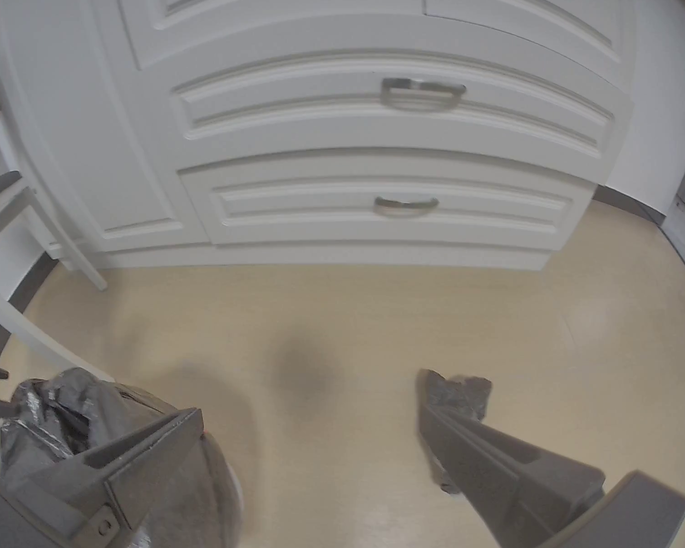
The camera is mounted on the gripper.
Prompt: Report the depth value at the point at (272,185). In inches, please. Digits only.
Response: 15.2

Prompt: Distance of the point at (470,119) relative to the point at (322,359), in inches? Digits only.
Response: 17.0

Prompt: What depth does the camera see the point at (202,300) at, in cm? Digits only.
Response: 47.0

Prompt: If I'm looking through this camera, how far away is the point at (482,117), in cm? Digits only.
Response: 28.0

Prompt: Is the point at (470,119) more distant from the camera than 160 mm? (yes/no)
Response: Yes.

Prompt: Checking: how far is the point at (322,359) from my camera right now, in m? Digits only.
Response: 0.384

